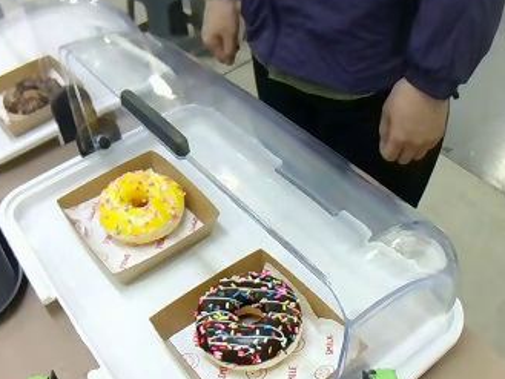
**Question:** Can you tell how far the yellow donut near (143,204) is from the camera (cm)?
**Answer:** Around 60.3 cm.

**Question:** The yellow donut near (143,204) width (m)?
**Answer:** I'd say 0.093 m.

